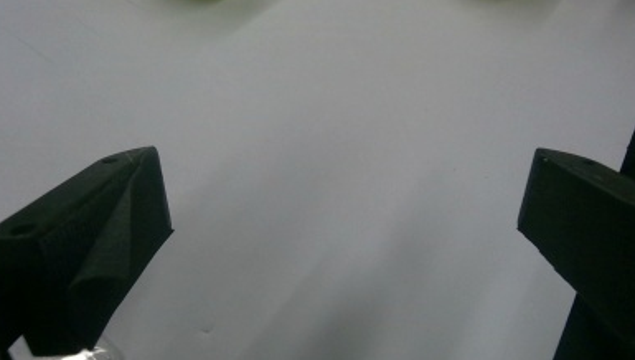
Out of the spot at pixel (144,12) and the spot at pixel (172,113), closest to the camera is the spot at pixel (172,113).
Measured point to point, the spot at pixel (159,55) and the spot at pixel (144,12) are 3.9 cm apart.
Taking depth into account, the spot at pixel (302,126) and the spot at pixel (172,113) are 6.5 cm apart.
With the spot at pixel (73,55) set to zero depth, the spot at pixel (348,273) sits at -5.1 cm.
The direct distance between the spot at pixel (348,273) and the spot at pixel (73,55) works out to 18.6 cm.
